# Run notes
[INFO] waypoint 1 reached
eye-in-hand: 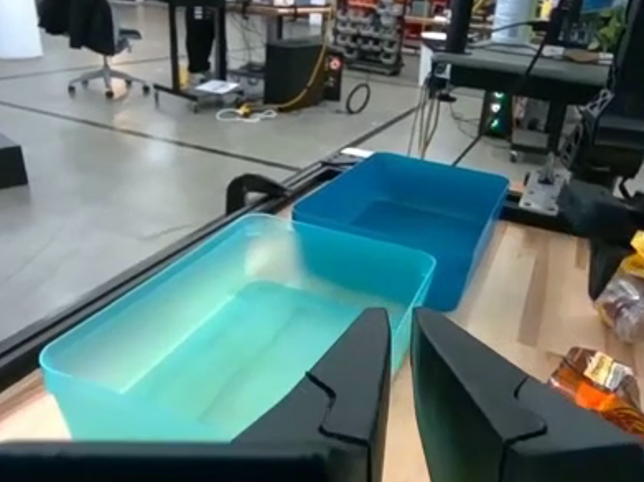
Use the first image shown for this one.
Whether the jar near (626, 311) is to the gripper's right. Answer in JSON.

{"value": true}

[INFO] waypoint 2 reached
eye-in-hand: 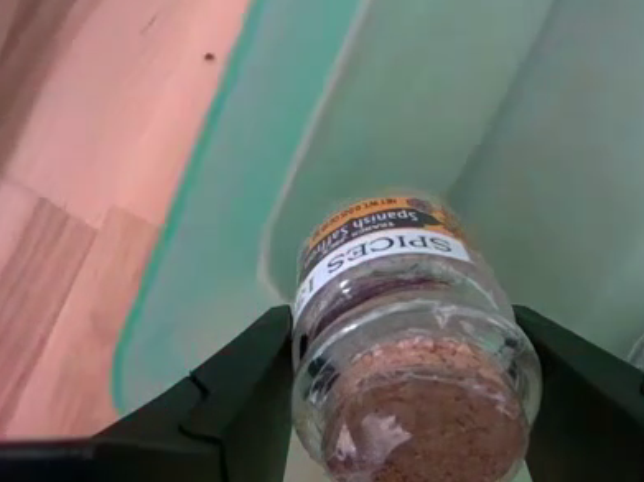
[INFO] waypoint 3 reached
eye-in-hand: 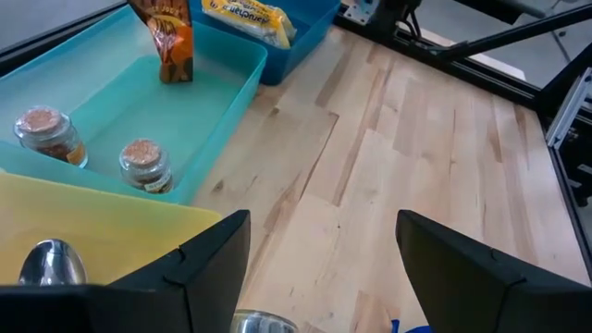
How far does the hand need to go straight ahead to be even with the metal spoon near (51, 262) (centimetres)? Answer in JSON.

{"value_cm": 7.9}

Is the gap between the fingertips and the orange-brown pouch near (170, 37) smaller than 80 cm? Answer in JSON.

{"value": true}

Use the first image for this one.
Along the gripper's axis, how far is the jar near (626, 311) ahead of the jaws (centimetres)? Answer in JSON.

{"value_cm": 33.6}

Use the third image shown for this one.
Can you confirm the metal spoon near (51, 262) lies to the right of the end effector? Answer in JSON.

{"value": false}

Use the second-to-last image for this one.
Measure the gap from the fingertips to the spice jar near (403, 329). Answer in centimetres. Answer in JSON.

{"value_cm": 3.7}

